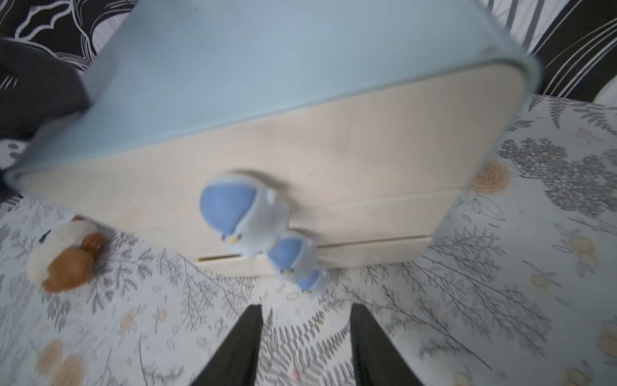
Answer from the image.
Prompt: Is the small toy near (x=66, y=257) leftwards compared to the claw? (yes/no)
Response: yes

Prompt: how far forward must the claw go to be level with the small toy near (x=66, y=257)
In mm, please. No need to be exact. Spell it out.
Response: one hundred twenty-three millimetres

